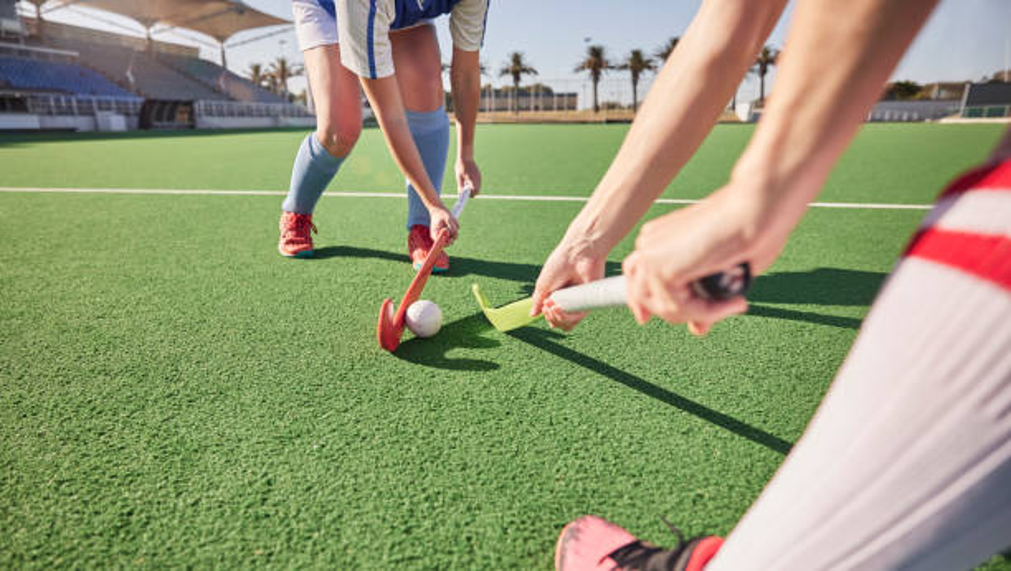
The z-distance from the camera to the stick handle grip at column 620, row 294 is 62.5 centimeters.
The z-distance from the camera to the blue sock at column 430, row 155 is 161.7 centimeters.
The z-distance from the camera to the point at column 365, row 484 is 79.5 centimeters.
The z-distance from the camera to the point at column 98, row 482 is 79.4 centimeters.
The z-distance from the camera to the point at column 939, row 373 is 44.3 centimeters.
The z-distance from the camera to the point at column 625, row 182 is 69.1 centimeters.
